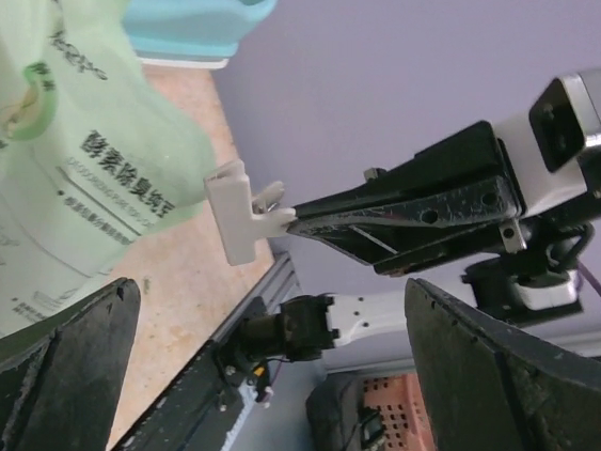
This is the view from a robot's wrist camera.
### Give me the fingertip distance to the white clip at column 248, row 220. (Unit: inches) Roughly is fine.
The white clip at column 248, row 220 sits 4 in from the gripper's fingertips.

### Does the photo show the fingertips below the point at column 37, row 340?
No.

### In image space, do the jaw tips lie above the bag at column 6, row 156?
No.

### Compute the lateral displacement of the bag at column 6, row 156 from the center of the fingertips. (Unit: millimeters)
Lining my fingers up with the bag at column 6, row 156 takes a sideways move of 117 mm left.

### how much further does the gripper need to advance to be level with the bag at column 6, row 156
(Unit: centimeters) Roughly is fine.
The forward offset of the bag at column 6, row 156 from the gripper's fingertips along the tool axis is 7 cm.

